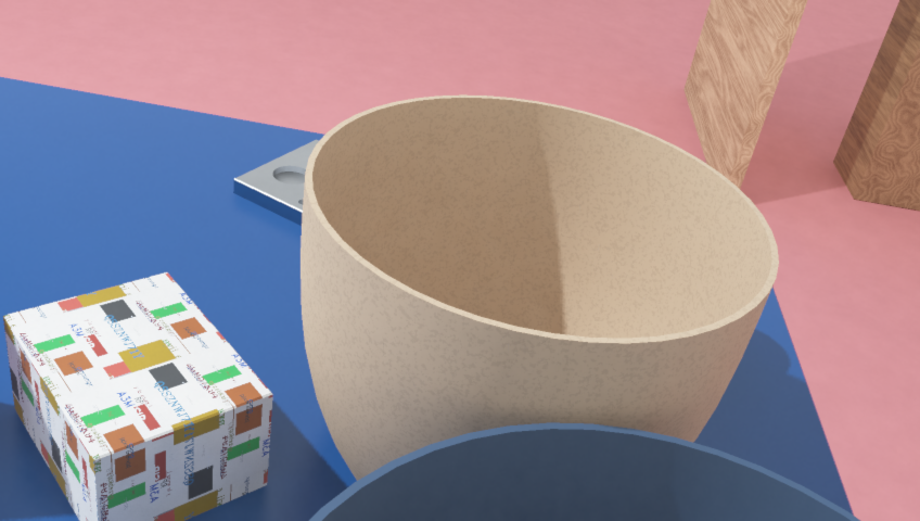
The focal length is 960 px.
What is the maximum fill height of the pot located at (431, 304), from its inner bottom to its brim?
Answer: 5.8 inches
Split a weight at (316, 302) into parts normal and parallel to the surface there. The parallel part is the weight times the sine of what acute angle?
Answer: 88°
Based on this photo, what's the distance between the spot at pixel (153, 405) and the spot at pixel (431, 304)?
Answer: 5.6 inches
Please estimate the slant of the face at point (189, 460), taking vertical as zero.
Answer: 0°
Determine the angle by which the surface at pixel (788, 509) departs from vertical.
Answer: 0°
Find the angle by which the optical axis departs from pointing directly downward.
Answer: 57°
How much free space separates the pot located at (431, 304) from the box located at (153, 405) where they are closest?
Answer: 0.8 inches
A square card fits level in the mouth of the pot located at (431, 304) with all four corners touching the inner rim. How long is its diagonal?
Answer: 8.1 inches
